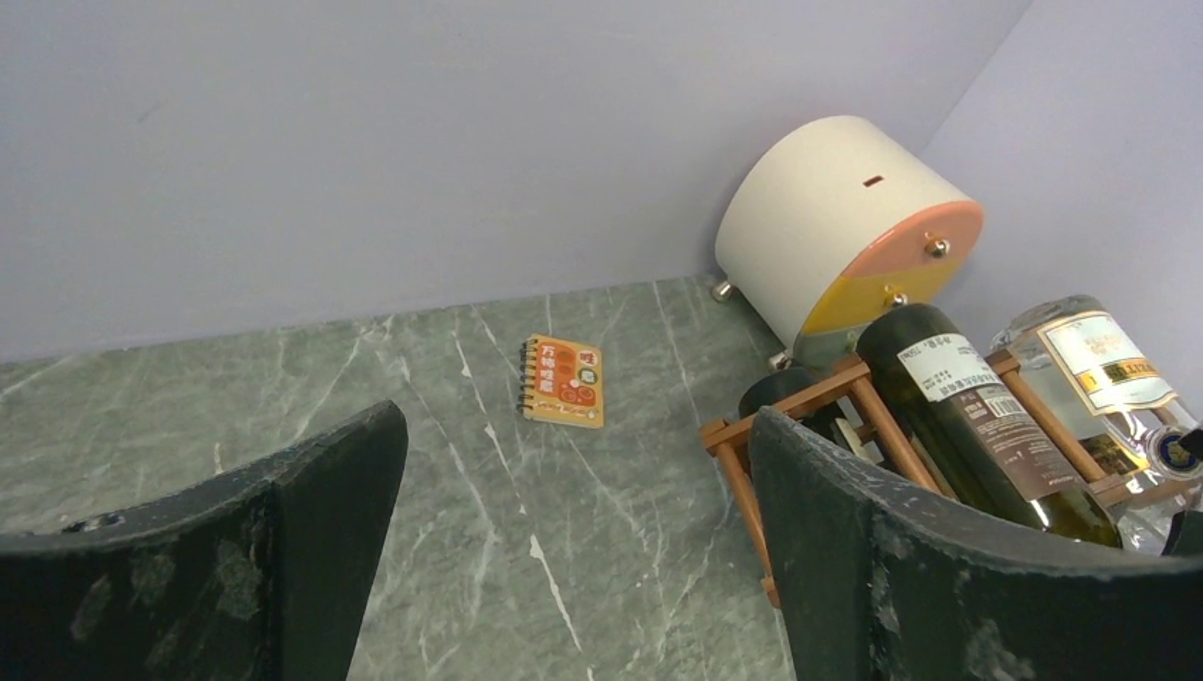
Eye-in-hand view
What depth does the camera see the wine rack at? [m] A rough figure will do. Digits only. 0.43
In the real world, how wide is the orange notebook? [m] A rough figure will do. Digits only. 0.08
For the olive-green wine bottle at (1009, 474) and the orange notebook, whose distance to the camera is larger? orange notebook
